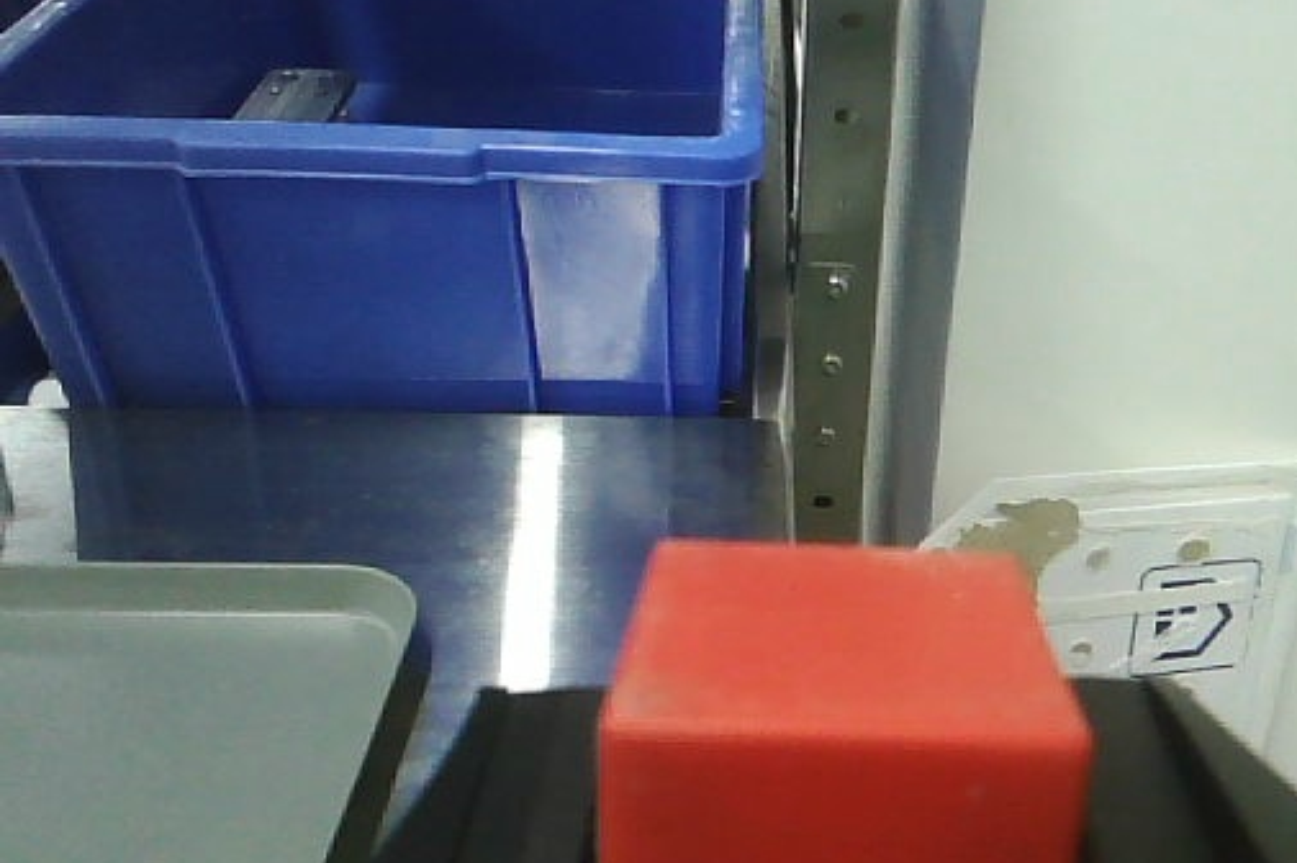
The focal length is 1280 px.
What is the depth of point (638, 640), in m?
0.099
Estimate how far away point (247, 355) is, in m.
0.600
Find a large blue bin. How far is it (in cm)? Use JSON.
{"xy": [517, 229], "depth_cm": 56.2}
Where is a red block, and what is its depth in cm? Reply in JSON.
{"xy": [848, 743], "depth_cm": 8.9}
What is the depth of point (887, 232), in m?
0.887
